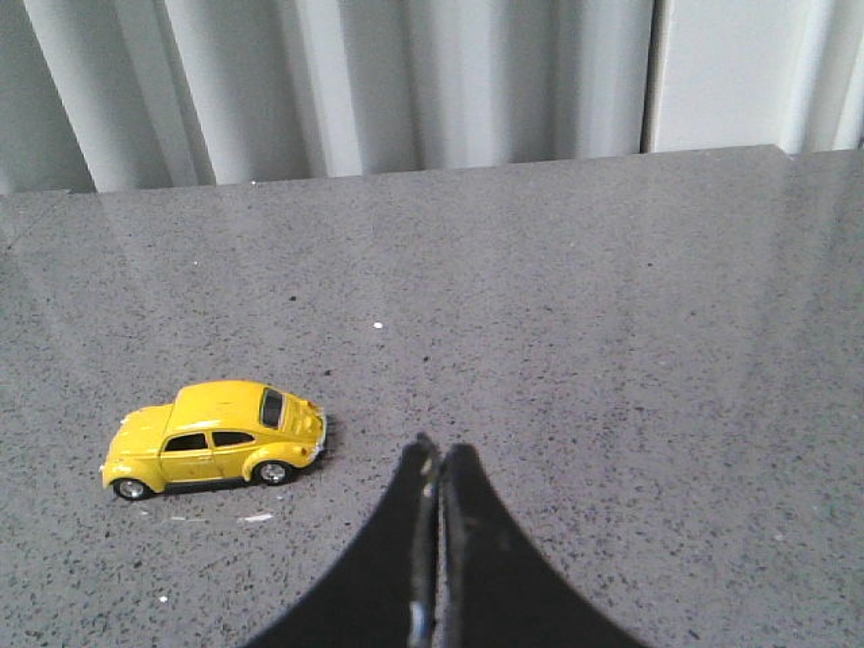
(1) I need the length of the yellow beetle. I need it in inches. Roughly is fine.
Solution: 4
